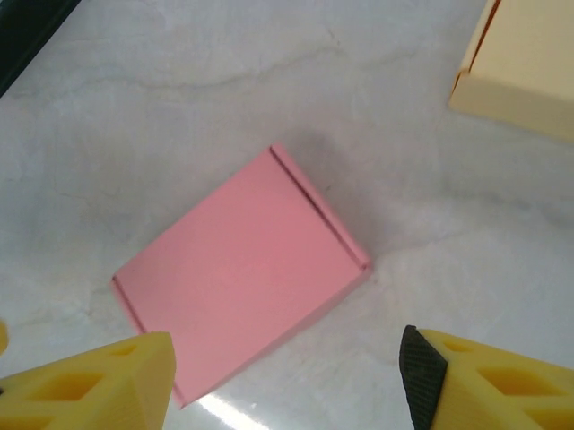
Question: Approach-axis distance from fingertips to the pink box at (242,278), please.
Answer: 0.12 m.

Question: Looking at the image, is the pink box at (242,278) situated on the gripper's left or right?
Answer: Left.

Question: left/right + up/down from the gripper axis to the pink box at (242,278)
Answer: Left by 0.03 m / down by 0.06 m.

